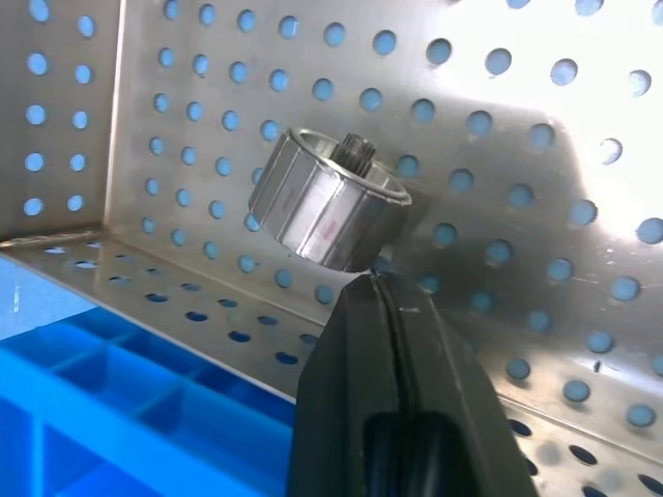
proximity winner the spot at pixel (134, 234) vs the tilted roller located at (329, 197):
The tilted roller located at (329, 197)
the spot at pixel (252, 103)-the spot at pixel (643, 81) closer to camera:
The spot at pixel (643, 81)
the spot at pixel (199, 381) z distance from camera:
11.0 cm
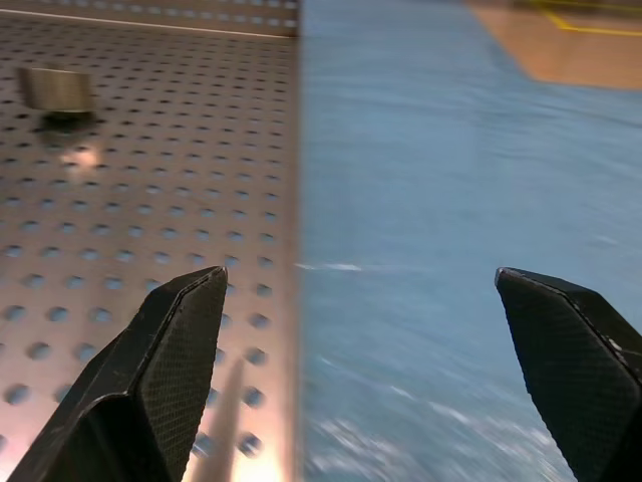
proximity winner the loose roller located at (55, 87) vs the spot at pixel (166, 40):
The loose roller located at (55, 87)
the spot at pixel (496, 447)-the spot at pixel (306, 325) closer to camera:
The spot at pixel (496, 447)
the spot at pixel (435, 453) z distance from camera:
12.6 cm
